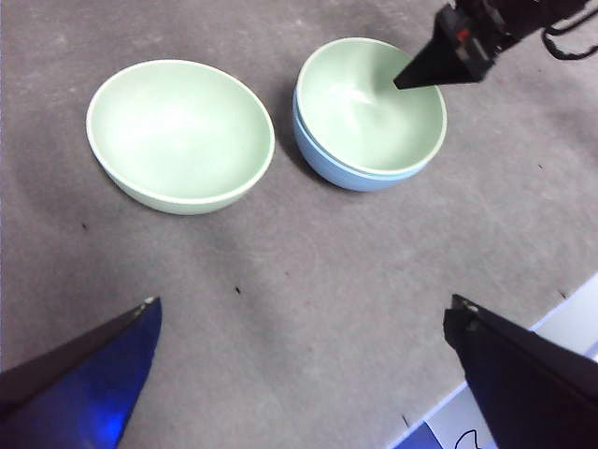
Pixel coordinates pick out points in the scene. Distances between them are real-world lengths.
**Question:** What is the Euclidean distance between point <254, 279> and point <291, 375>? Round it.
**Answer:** 8 cm

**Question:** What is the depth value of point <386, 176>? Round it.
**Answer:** 36 cm

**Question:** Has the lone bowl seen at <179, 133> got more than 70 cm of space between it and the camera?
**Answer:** no

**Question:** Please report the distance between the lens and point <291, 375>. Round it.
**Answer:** 31 cm

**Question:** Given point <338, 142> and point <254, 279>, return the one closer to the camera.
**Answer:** point <254, 279>

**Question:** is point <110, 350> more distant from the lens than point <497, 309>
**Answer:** no

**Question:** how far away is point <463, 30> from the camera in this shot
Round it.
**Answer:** 34 cm

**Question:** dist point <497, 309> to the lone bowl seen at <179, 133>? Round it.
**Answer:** 33 cm

